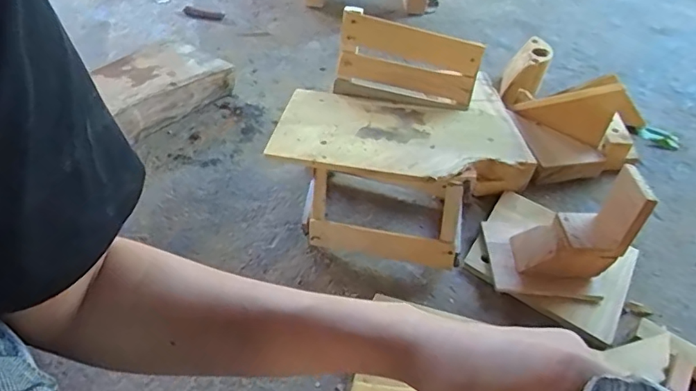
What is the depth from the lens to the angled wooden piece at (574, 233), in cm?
70.5
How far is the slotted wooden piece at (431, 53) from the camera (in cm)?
76.1
